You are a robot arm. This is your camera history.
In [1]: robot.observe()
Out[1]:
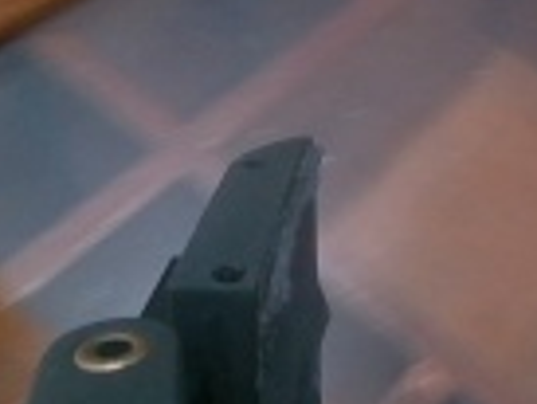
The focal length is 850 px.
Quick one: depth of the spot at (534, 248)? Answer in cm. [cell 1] about 20.4 cm
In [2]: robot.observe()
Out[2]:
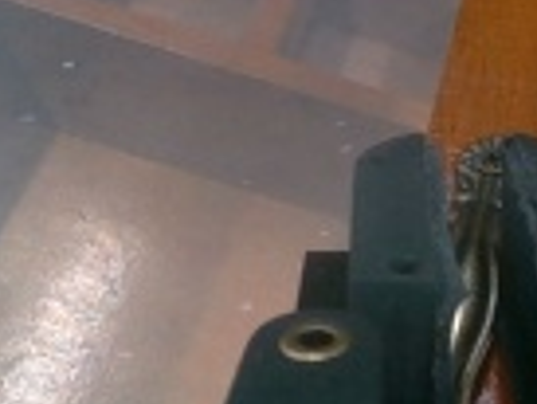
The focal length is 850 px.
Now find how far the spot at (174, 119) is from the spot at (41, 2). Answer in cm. about 4.6 cm
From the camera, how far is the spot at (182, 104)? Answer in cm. about 18.4 cm
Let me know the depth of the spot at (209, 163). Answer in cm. about 17.7 cm
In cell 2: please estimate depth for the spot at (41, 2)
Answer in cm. about 20.0 cm
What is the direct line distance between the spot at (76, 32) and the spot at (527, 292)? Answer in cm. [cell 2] about 13.8 cm
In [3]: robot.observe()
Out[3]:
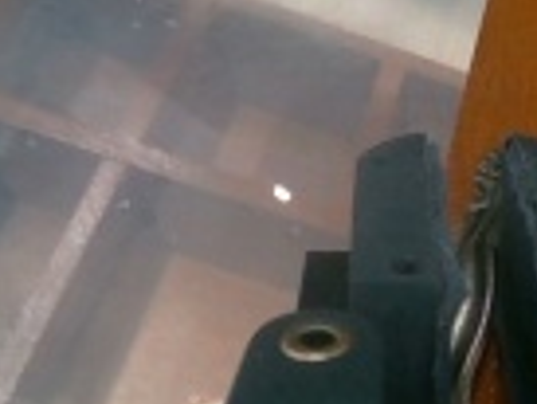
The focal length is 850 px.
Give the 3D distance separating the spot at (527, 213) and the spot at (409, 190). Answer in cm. about 1.4 cm
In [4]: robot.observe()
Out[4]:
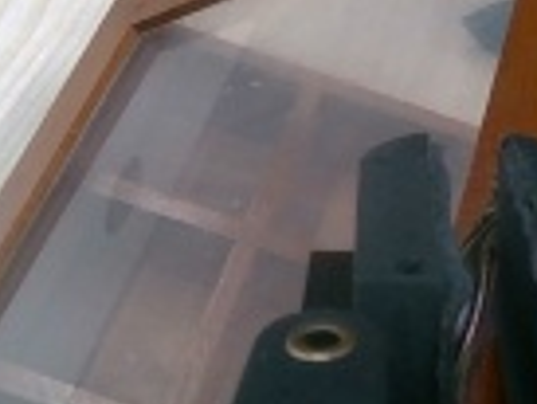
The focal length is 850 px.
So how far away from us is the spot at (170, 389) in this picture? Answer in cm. about 21.9 cm
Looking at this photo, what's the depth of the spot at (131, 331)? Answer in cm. about 23.8 cm
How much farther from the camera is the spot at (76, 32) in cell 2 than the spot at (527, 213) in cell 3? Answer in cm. 10.7 cm
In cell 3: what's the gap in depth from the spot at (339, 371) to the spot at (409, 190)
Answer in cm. about 2.5 cm
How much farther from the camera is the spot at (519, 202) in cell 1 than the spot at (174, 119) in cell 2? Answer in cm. 2.9 cm
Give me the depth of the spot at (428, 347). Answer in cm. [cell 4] about 8.0 cm
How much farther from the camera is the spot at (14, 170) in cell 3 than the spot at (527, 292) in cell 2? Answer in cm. 14.7 cm
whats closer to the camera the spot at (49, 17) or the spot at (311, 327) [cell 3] the spot at (311, 327)
